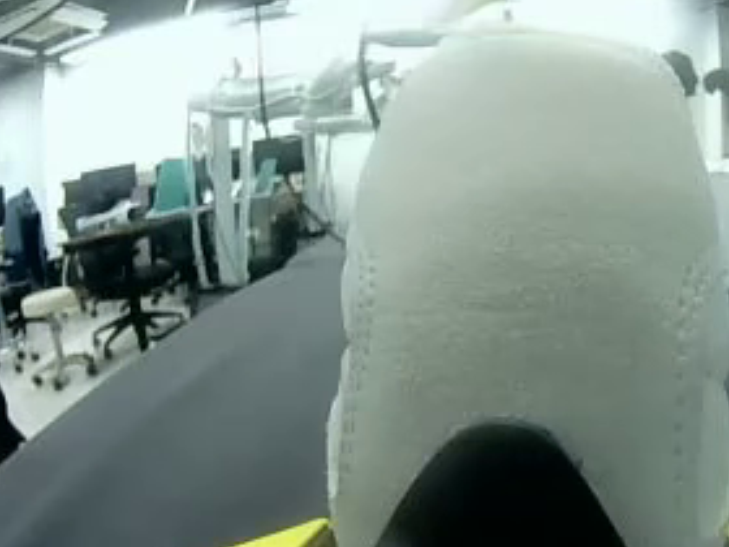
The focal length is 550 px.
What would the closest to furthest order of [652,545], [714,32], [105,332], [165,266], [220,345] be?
1. [652,545]
2. [220,345]
3. [165,266]
4. [105,332]
5. [714,32]

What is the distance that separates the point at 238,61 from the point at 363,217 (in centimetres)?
213.8

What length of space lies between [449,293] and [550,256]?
0.014m

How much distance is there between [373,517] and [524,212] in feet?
0.162

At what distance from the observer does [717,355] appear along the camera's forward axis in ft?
0.224

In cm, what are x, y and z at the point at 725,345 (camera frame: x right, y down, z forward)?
(5.4, 1.0, 6.9)

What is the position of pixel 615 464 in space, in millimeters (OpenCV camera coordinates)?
(33, 26, 65)

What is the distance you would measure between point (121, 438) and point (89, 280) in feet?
9.754

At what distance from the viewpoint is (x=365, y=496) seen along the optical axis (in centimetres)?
7.8

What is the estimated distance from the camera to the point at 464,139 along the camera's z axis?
7.3 centimetres

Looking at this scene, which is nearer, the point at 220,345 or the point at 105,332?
the point at 220,345

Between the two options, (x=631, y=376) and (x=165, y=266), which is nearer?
(x=631, y=376)

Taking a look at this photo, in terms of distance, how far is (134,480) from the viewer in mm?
197

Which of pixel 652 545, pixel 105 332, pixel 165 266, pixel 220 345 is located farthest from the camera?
pixel 105 332

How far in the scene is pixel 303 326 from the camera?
1.267 feet

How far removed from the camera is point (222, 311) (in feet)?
1.539

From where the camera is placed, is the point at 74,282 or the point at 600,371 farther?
the point at 74,282

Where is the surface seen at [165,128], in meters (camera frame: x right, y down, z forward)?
(-1.851, -1.292, 4.635)

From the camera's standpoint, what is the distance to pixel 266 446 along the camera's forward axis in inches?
8.47

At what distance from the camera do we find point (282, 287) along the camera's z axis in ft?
1.756

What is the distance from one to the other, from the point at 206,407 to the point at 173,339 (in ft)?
0.490

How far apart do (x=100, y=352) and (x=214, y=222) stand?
5.316ft

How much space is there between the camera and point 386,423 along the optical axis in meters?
0.077
